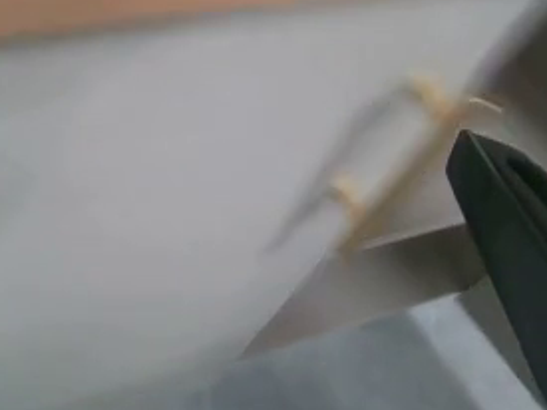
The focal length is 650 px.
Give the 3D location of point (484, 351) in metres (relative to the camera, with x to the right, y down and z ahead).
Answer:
(0.305, 0.217, 1.036)

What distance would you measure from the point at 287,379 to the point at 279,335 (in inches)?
5.33

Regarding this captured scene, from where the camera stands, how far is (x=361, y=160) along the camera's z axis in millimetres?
347

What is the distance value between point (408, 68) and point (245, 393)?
68.2cm

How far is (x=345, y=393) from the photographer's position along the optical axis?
3.048 ft

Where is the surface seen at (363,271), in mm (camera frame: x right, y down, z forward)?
(112, 87, 888)

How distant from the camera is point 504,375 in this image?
1.026 meters

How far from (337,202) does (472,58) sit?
0.402 feet

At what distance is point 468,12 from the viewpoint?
0.260 meters

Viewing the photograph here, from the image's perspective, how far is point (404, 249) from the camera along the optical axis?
0.928 m

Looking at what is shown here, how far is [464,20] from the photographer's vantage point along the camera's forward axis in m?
0.264

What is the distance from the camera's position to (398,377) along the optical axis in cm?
96.8

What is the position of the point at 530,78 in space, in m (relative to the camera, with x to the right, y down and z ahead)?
(0.277, -0.140, 0.768)

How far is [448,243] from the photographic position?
939 mm

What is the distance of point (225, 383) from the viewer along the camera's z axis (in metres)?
0.881
